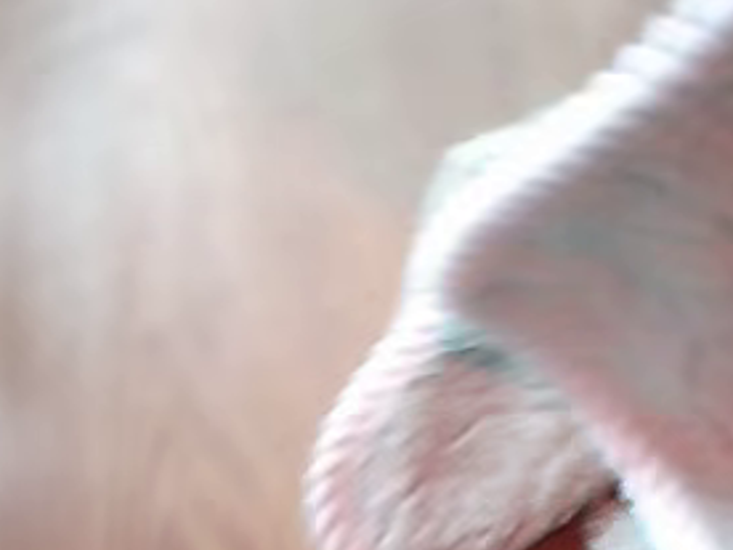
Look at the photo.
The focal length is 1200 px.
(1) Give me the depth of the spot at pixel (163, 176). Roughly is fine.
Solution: 356 mm
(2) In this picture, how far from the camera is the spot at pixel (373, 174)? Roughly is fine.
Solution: 325 mm
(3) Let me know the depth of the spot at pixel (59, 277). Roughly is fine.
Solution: 355 mm
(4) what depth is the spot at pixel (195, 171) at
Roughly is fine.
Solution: 352 mm
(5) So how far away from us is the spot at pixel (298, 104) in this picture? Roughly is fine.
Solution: 347 mm
